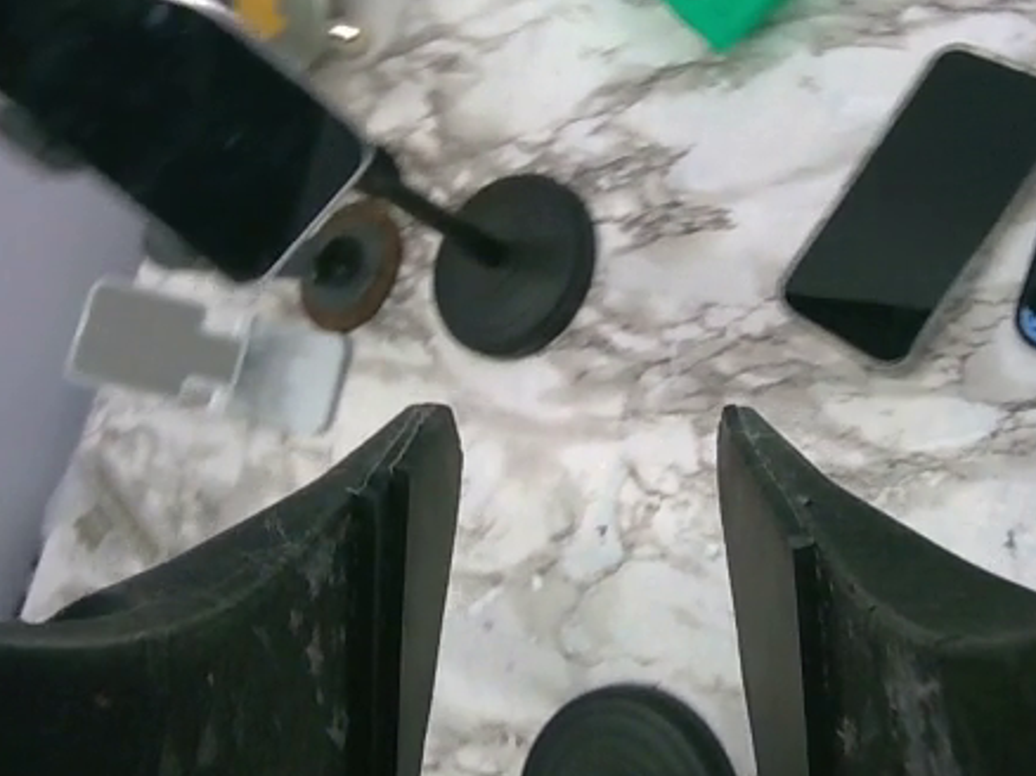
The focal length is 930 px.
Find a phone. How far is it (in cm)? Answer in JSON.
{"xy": [956, 154], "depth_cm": 41.7}
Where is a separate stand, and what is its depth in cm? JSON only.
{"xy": [514, 263], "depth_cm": 52.8}
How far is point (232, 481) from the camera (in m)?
0.63
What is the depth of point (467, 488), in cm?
52.4
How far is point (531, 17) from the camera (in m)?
0.61
